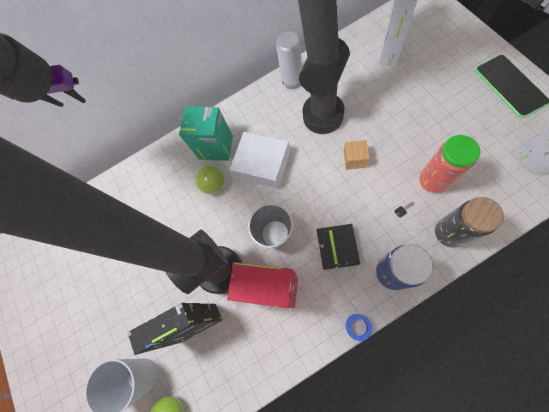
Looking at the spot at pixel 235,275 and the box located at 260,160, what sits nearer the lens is the spot at pixel 235,275.
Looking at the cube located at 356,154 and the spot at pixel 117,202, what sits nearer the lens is the spot at pixel 117,202.
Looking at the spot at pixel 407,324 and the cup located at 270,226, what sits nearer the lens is the cup located at 270,226.
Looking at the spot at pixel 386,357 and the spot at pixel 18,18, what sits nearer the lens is the spot at pixel 18,18.
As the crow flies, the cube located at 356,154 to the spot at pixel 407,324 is 97.7 cm.
